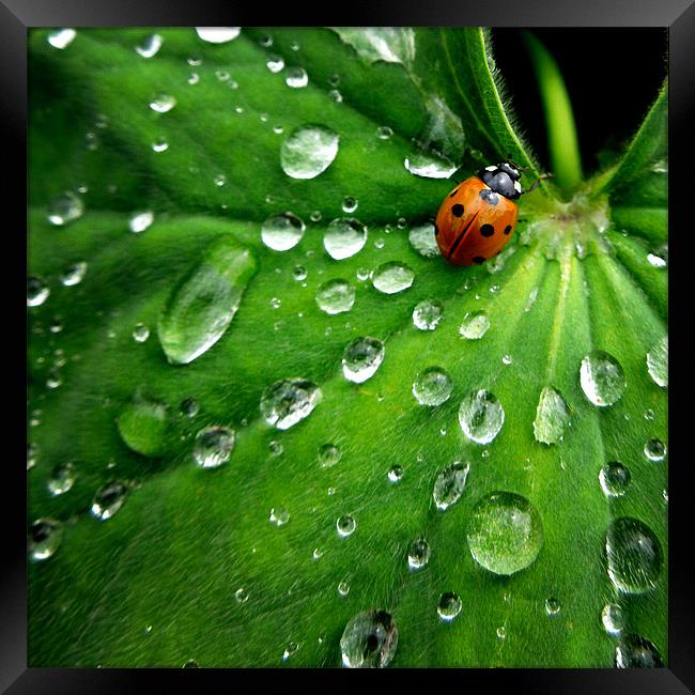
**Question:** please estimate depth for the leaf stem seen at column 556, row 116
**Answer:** 5.9 cm

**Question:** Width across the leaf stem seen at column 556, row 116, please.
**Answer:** 0.2 cm

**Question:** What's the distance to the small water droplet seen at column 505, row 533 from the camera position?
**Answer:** 4.7 cm

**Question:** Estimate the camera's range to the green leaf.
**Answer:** 5.0 cm

